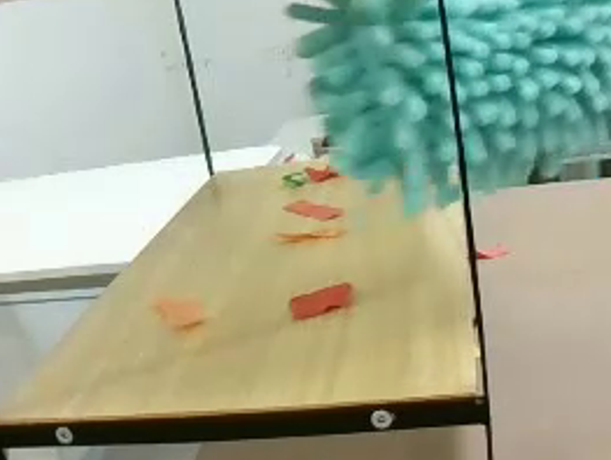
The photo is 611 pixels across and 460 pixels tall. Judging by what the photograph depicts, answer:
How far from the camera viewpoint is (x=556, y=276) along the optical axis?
783 mm

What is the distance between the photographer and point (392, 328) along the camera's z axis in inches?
13.96

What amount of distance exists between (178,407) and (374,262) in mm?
155

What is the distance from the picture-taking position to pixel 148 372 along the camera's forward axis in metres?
0.35

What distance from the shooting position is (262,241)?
0.50 m

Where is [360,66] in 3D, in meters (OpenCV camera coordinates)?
(0.022, -0.062, 0.320)

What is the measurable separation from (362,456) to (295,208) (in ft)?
0.56

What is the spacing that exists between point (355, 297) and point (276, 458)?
0.702 feet

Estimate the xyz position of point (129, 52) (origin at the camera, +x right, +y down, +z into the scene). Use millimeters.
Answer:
(-581, -597, 2744)

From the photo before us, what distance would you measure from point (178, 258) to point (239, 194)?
12.8 centimetres

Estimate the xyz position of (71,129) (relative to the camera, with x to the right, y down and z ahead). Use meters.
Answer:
(-0.660, -0.289, 2.323)

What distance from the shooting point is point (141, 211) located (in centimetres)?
125.3

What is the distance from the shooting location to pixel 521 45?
0.33 m

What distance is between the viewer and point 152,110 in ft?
9.49

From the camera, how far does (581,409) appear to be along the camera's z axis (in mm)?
559

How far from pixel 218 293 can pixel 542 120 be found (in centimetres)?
18.3

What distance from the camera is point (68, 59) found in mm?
2342
